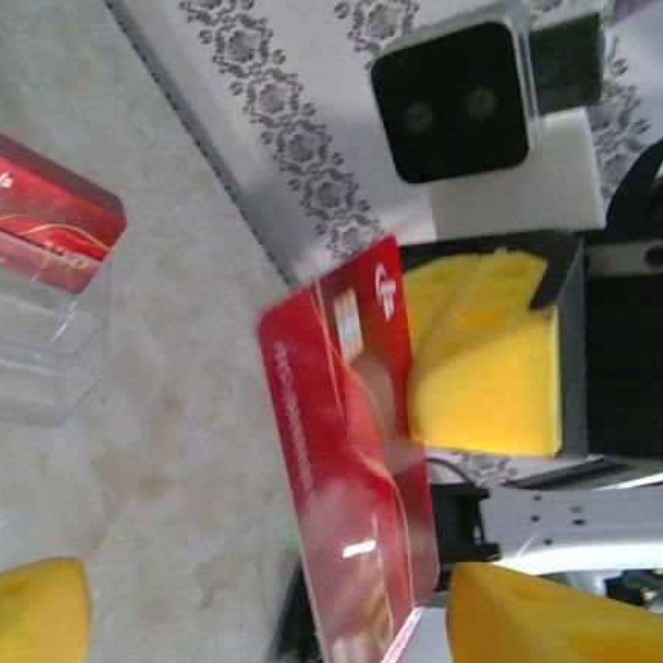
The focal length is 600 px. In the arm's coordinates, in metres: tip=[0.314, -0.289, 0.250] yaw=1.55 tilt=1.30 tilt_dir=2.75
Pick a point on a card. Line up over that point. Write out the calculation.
Card: pixel (336, 339)
Spot straight below the gripper: left of the image
Gap right in the image ≈ -0.009 m, ignoring height (the point only appears right of the landing spot because of the viewpoint)
Gap up in the image ≈ 0.036 m
Image right, in the arm's axes = (cos(yaw), sin(yaw)) = (cos(1.55), sin(1.55)) = (0.021, 1.000)
Image up, in the arm's axes = (-sin(yaw), cos(yaw)) = (-1.000, 0.021)
Move = gap right · image right + gap up · image up = -0.009 · (0.021, 1.000) + 0.036 · (-1.000, 0.021) = (-0.036, -0.008) m
New position = tip + move = (0.314, -0.289) + (-0.036, -0.008) = (0.278, -0.297) m
Distance to move = √((-0.036)² + (-0.008)²) = 0.037 m
Lined up to begin with (within 0.02 m)? 0.037 ≥ 0.02, so no
